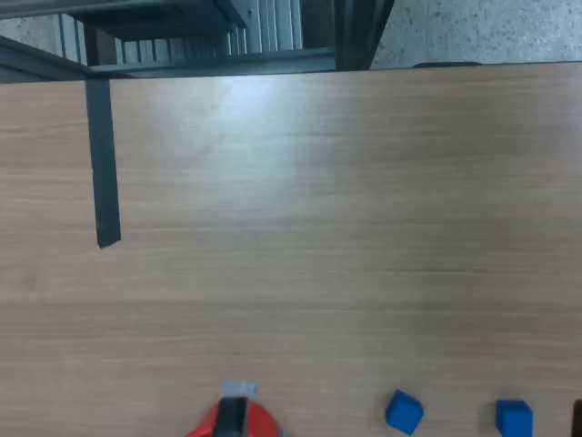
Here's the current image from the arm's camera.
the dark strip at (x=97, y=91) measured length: 154 millimeters
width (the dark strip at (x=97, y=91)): 22 millimeters
